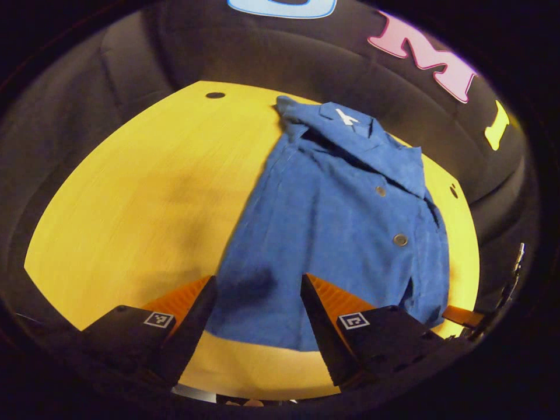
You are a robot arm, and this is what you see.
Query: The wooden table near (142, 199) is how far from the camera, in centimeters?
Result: 18.8
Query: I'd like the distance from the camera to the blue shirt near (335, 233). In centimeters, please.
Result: 22.1
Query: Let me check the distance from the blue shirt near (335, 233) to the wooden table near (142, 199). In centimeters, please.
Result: 24.7
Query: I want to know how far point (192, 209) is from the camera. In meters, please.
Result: 0.200
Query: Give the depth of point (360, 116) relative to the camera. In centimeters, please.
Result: 45.7
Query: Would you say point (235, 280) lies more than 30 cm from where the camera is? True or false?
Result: False.
